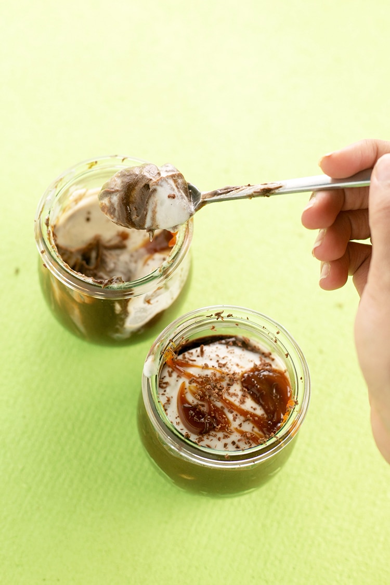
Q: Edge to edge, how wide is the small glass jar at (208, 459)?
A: Roughly 0.078 metres.
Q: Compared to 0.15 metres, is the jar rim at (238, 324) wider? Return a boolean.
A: False
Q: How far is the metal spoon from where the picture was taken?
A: Roughly 0.382 metres.
